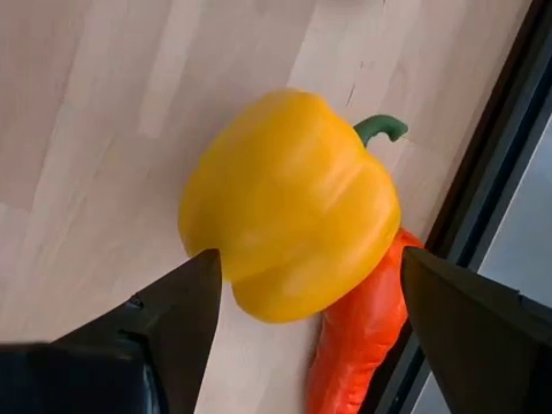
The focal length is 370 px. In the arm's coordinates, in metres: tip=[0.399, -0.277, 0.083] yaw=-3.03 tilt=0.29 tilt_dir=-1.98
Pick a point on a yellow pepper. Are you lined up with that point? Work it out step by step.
Yellow pepper: at (289, 219)
Going straight down, the gripper lands at: (297, 262)
Gap right in the picture: about -0.002 m
Gap up in the picture: about 0.014 m
Picture right, in the arm's axes = (cos(yaw), sin(yaw)) = (cos(-3.03), sin(-3.03)) = (-0.994, -0.111)
Picture up, in the arm's axes = (-sin(yaw), cos(yaw)) = (0.111, -0.994)
Move = gap right * picture right + gap up * picture up = -0.002 * (-0.994, -0.111) + 0.014 * (0.111, -0.994) = (0.004, -0.014) m
Goal = tip + move = (0.399, -0.277) + (0.004, -0.014) = (0.403, -0.291) m
Distance to move = sqrt(0.004^2 + (-0.014)^2) = 0.015 m
Lined up (within 0.02 m)? 0.015 < 0.02, so yes
